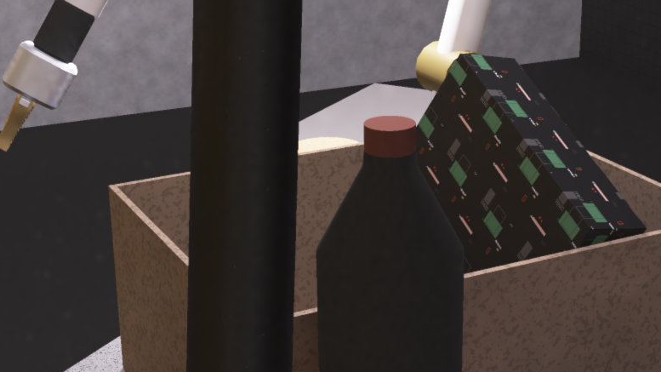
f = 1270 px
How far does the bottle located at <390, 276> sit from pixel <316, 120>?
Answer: roughly 2055 millimetres
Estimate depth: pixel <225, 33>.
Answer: roughly 494 millimetres
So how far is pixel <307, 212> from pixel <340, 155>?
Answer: roughly 59 millimetres
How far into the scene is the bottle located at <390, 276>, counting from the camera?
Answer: roughly 717 millimetres
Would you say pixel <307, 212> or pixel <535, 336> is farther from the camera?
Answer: pixel <307, 212>
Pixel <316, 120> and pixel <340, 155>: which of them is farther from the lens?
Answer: pixel <316, 120>
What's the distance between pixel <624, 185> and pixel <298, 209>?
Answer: roughly 286 millimetres
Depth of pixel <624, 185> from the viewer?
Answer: roughly 1074 millimetres
